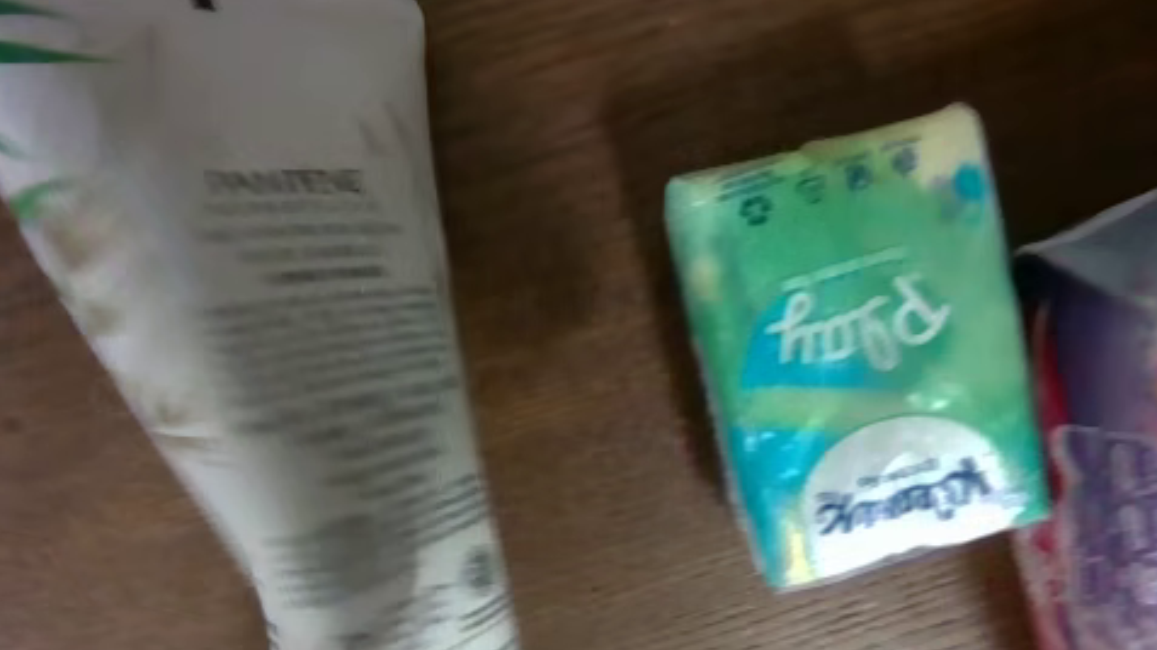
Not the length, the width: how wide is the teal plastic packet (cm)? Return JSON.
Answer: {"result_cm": 5.2}
